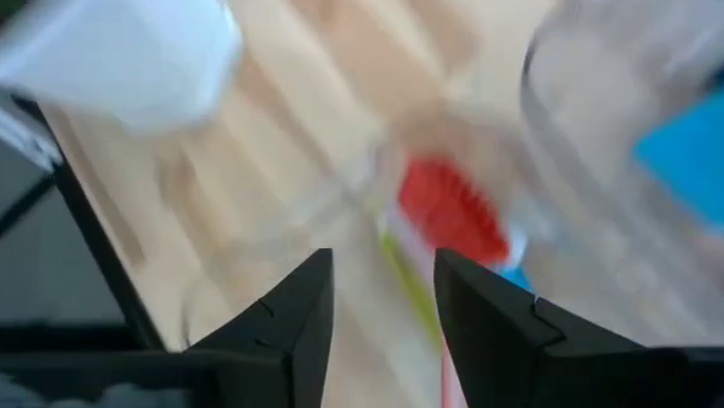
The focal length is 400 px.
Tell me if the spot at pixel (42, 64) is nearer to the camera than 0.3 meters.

yes

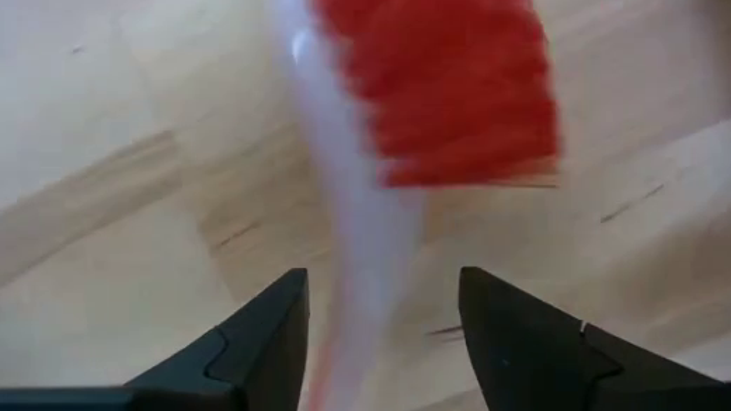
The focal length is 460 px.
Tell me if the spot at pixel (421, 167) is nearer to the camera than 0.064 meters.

no

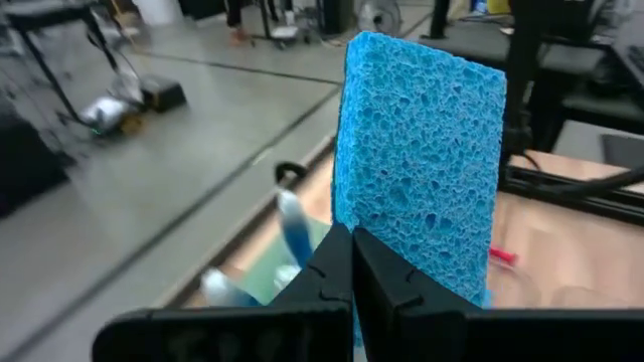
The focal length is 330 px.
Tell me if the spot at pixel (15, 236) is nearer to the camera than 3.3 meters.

yes

